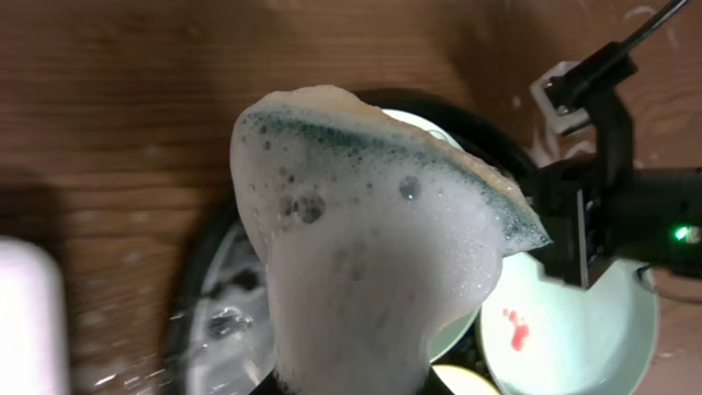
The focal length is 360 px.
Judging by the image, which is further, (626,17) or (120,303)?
(626,17)

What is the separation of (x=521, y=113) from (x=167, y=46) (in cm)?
32.3

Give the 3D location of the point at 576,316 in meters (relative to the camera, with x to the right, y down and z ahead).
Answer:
(0.206, 0.109, 0.325)

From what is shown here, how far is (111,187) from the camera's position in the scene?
0.20 metres

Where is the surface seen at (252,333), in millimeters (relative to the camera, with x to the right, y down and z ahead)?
(-62, 83, 219)

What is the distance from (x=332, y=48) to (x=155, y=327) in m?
0.23

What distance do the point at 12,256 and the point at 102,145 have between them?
0.07 metres

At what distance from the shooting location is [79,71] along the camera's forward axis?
200 mm

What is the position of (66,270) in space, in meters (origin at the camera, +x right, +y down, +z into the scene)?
(-0.155, 0.039, 0.190)

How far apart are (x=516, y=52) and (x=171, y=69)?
326 mm

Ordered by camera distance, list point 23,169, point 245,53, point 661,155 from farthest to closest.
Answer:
point 661,155 → point 245,53 → point 23,169

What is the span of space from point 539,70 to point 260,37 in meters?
0.30

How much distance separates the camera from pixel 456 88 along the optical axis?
32.7 centimetres

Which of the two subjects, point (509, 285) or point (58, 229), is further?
point (509, 285)

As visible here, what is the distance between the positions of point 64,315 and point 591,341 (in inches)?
16.16

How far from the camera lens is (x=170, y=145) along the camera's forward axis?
217 mm

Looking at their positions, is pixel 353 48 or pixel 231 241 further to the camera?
pixel 353 48

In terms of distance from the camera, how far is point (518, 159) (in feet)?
1.03

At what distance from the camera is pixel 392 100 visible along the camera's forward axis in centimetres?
27.9

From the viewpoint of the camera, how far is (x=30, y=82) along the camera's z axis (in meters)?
0.19

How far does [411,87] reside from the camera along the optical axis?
304mm

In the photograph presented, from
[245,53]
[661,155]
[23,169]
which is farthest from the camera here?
[661,155]

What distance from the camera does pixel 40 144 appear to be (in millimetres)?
189
